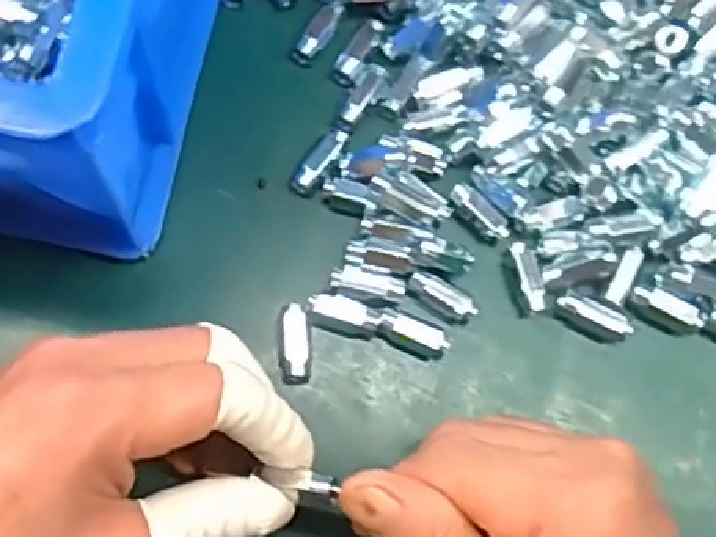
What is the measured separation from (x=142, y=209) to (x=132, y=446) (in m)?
0.12

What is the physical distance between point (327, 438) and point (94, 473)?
0.348 ft

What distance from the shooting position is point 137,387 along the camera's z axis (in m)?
0.24

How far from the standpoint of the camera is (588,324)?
338 millimetres

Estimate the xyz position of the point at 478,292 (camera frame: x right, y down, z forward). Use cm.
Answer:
(4.7, 1.0, 34.6)

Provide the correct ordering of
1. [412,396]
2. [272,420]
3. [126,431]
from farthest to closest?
[412,396], [272,420], [126,431]

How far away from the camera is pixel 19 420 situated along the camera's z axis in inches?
9.38

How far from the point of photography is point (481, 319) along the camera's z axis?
0.34 meters

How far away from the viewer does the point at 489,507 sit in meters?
0.26

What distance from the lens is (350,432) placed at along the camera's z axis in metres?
0.33

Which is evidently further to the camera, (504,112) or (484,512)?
(504,112)

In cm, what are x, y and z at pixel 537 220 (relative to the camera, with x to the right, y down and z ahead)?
(7.0, -1.9, 34.5)

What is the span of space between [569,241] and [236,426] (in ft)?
0.51

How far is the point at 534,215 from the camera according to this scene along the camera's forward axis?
1.134ft

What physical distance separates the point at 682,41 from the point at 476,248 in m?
0.12

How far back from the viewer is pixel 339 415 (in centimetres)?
32.8

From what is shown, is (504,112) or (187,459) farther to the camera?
(504,112)

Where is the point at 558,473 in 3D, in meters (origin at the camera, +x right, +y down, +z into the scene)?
(0.058, 0.059, 0.255)

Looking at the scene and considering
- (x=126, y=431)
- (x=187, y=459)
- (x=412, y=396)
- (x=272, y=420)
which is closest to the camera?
(x=126, y=431)

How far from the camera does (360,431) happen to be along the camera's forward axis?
32.6 centimetres

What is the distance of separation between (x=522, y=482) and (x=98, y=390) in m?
0.12

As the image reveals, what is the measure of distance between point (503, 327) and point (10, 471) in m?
0.19

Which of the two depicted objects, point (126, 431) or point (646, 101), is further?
point (646, 101)
